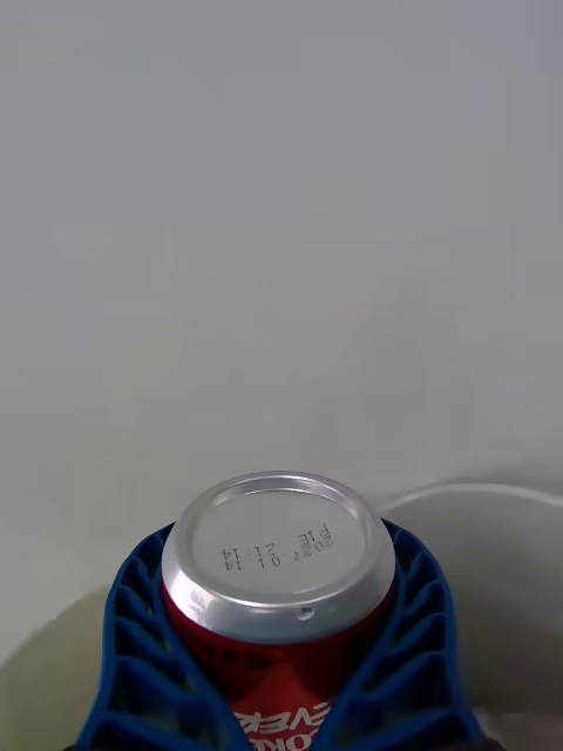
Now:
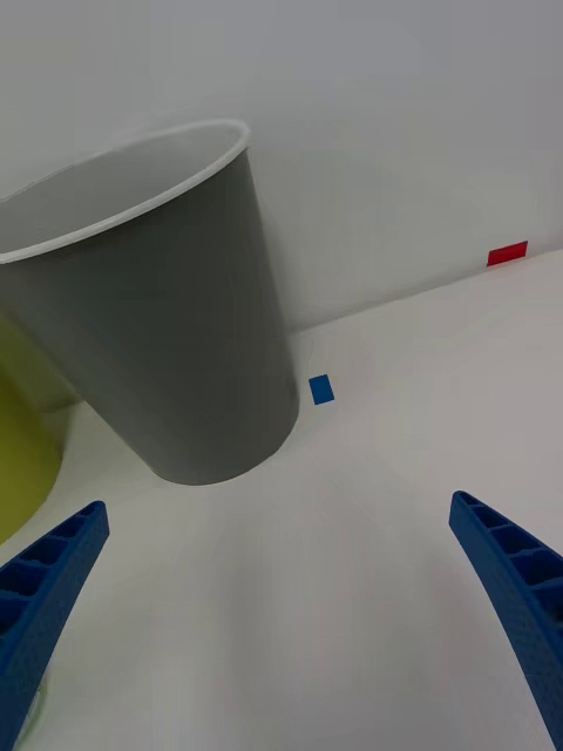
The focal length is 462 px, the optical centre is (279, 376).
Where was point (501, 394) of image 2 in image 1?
out of view
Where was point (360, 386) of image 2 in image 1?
out of view
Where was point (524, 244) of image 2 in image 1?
out of view
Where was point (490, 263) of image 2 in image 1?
out of view
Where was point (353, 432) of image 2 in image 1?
out of view
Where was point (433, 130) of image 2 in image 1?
out of view
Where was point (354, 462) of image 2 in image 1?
out of view
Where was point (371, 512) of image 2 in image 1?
out of view
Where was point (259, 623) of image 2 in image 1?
out of view
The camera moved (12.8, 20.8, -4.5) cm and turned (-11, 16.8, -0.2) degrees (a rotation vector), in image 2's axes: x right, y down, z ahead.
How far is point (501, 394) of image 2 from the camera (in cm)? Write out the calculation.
Same point in image 1: out of view, so can't triangulate
Depth ≈ 37.4 cm
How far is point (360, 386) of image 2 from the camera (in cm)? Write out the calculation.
Same point in image 1: out of view, so can't triangulate
Depth ≈ 42.4 cm
